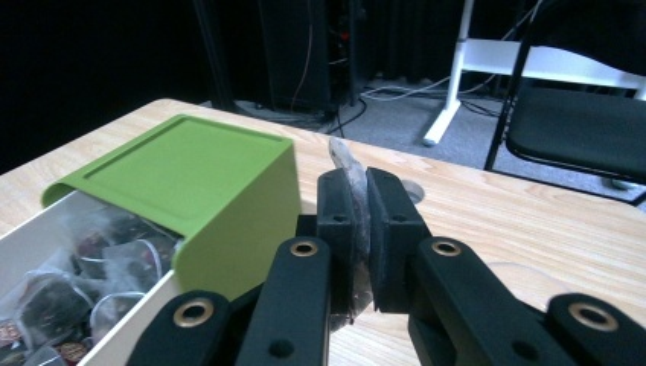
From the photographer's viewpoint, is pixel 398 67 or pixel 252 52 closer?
pixel 252 52

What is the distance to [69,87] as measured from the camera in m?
1.049

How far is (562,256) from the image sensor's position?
0.320 metres

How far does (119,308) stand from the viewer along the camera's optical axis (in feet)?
0.644

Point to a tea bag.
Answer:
(345, 163)

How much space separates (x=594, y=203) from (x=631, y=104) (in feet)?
2.491

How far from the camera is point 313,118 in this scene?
178.9cm

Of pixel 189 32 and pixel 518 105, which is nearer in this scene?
pixel 518 105

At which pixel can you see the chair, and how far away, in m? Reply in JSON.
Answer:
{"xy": [578, 130], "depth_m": 0.803}

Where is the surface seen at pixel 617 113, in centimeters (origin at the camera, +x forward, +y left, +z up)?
(84.9, -76.2, 17.8)

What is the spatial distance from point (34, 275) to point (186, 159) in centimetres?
12.8

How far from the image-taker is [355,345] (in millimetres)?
266

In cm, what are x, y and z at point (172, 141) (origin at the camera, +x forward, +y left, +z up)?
(29.5, 13.4, 3.7)

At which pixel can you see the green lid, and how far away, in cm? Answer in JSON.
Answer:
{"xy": [191, 179], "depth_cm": 24.6}

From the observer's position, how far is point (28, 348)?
20.9cm

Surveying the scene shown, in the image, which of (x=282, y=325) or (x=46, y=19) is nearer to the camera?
(x=282, y=325)

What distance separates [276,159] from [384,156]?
0.824 feet

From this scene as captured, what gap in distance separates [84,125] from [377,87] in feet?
5.181

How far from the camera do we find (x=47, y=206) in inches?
9.76

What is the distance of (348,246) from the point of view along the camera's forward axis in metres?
0.079
